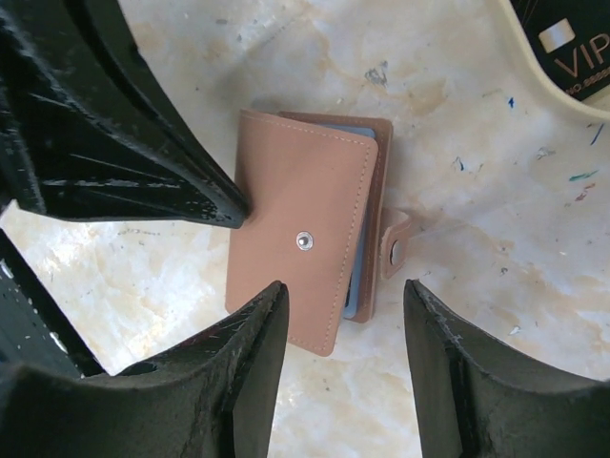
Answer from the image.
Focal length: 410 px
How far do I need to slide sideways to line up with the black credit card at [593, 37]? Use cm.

10 cm right, approximately.

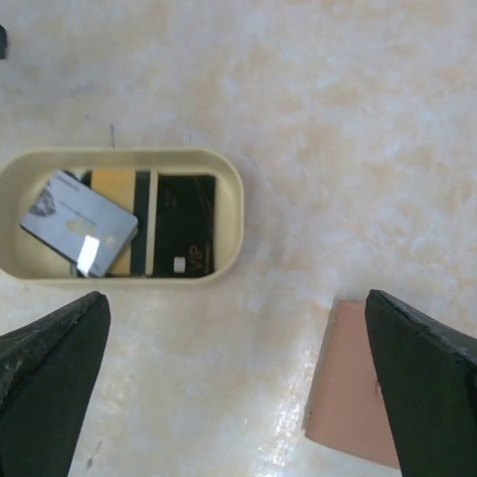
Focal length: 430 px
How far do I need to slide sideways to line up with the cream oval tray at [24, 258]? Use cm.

18 cm left, approximately.

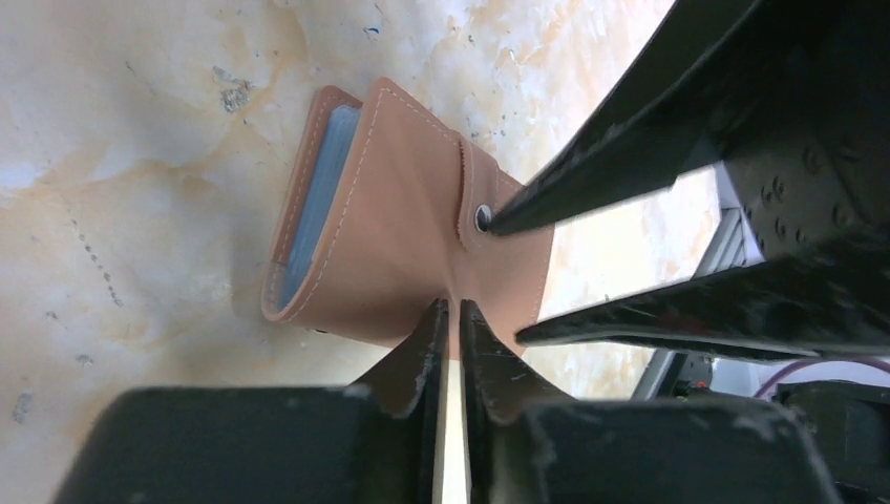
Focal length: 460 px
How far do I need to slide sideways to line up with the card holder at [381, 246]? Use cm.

2 cm left, approximately.

